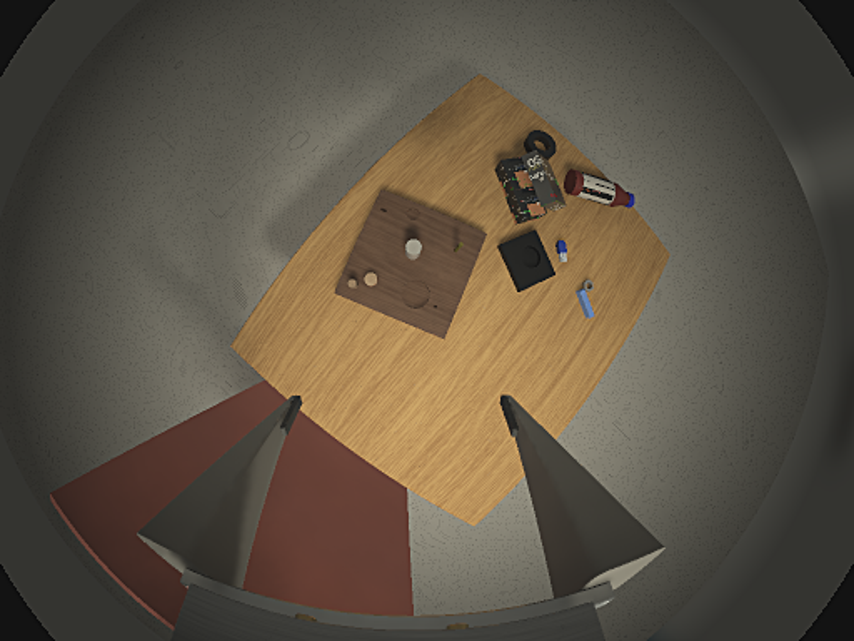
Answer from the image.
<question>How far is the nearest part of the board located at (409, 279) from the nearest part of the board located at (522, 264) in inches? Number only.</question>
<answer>1.0</answer>
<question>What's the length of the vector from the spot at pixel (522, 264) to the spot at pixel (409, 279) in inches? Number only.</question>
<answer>7.2</answer>
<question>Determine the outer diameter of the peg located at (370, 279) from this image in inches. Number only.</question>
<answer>0.8</answer>
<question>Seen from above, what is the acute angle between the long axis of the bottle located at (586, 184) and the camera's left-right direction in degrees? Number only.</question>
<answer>5</answer>
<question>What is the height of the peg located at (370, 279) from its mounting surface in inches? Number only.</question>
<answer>0.4</answer>
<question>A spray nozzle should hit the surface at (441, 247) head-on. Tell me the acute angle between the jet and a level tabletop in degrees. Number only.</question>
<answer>90</answer>
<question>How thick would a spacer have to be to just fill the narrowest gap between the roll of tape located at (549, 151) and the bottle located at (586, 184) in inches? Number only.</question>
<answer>1.6</answer>
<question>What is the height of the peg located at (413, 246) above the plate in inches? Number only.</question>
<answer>1.6</answer>
